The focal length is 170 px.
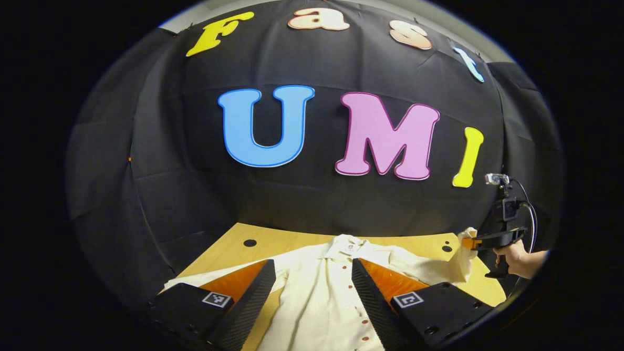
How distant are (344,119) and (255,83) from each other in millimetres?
329

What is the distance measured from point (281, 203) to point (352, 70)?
59.7cm

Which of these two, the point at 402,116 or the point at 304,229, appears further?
the point at 304,229

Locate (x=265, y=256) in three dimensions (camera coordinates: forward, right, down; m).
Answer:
(0.535, -0.174, 0.337)

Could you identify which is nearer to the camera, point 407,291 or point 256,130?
point 407,291

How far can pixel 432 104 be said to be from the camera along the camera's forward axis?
414 mm

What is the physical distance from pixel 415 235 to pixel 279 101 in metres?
0.817

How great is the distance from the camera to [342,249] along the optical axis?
560 mm

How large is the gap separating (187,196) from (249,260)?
0.457m

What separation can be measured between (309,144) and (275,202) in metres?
0.290

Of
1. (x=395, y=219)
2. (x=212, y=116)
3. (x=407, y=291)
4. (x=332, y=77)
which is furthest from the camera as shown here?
(x=395, y=219)

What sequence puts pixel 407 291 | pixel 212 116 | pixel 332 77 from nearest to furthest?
pixel 407 291
pixel 332 77
pixel 212 116

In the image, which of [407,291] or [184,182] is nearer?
[407,291]

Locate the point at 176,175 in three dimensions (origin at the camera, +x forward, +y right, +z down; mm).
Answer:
(578, -617, -12)

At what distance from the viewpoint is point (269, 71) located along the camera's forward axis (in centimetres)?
44.5

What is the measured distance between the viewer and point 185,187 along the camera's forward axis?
2.034 ft

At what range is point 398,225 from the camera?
60.4cm

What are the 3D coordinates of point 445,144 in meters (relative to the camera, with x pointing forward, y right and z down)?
(0.452, 0.478, -0.137)

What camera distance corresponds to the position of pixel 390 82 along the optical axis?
0.417 m

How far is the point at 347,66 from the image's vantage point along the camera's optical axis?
419 mm

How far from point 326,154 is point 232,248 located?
0.544 m

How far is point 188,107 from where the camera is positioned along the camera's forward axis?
50.4 centimetres

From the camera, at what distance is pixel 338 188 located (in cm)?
57.9
